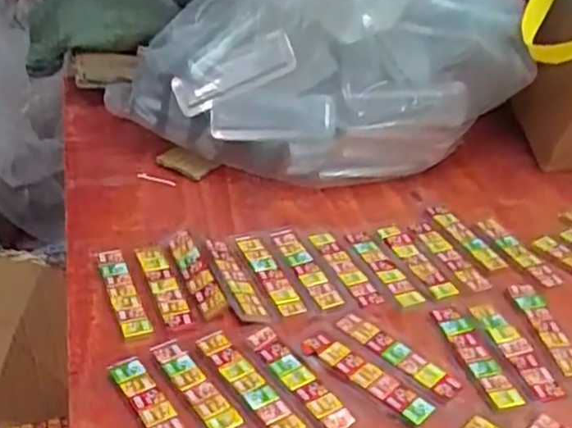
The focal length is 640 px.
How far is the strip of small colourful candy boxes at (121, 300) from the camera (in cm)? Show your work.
Endpoints: (105, 251), (140, 338)
Physical size ~ 8.5 cm
Size in the image = sqrt((140 - 105)**2 + (338 - 251)**2) = 94 px
Depth = focal length * physical size / size in the image = 640 * 8.5 / 94 = 57.9 cm
